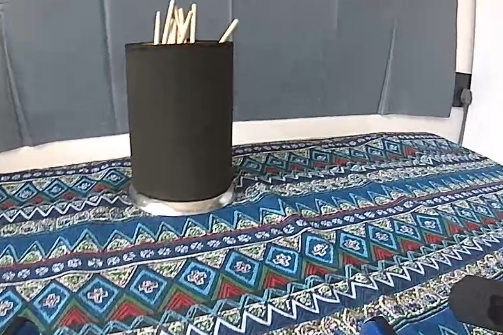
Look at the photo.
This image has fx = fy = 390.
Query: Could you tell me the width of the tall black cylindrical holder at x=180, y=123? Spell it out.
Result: Ten centimetres
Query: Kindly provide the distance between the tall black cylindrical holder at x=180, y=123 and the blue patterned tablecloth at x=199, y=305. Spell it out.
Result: Seventeen centimetres
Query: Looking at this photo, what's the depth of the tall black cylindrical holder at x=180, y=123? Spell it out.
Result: Thirty-six centimetres
